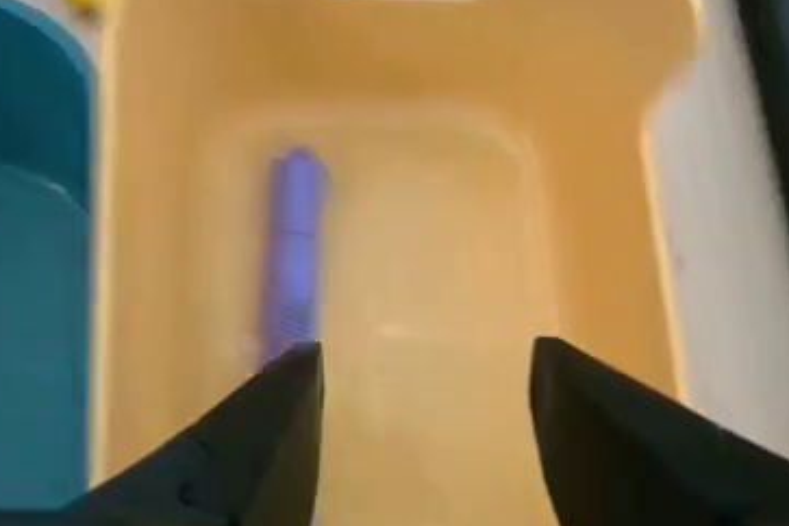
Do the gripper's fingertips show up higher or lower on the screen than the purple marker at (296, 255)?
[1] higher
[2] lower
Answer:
2
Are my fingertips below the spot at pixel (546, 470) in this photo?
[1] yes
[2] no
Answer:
2
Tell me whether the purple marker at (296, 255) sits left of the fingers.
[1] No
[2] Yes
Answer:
2
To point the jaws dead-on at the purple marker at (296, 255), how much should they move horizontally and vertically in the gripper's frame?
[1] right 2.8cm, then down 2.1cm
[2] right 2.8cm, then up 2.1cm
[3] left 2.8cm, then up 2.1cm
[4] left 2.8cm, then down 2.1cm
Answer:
4
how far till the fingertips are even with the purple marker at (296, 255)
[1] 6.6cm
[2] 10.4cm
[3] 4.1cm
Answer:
2
